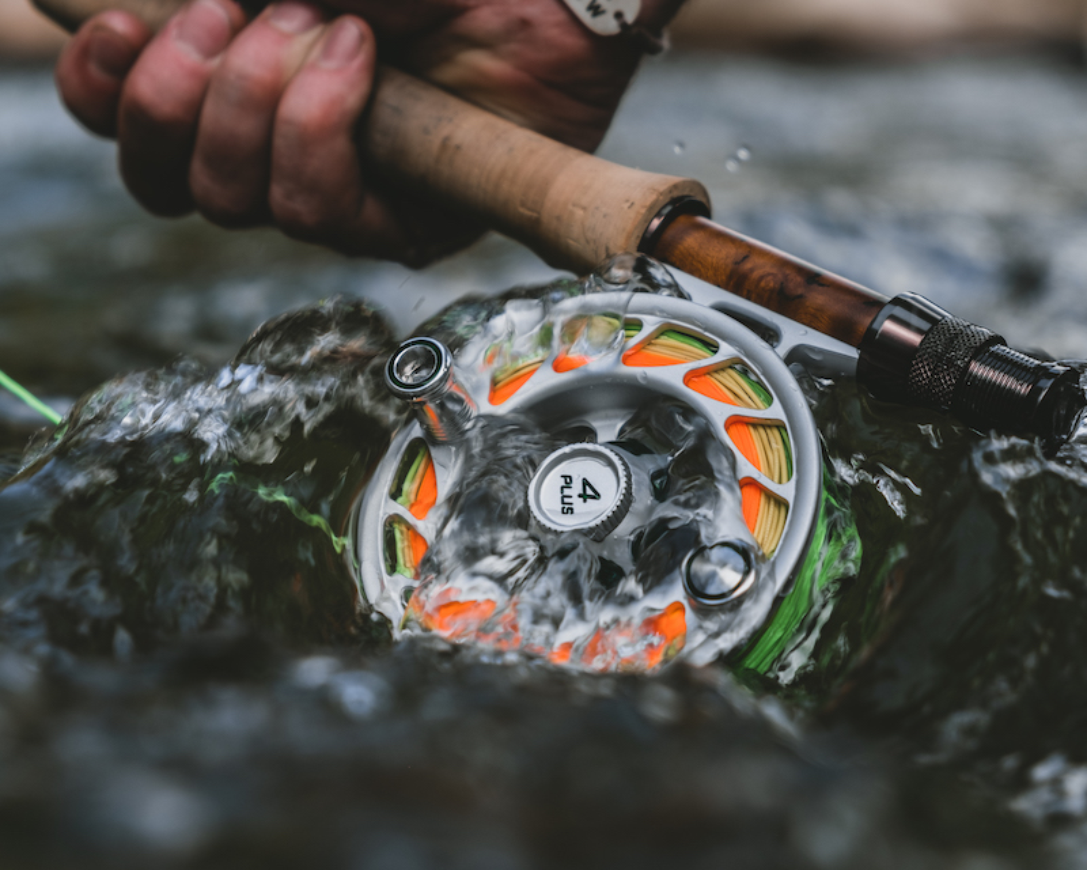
In reality, the drag adjustment knob is 2 cm wide.
The physical width of the fly reel comes out to 7 cm.
Relative to the camera, the fly reel sits at a depth of 28 cm.
From where the picture was taken, the drag adjustment knob is about 28 cm away.
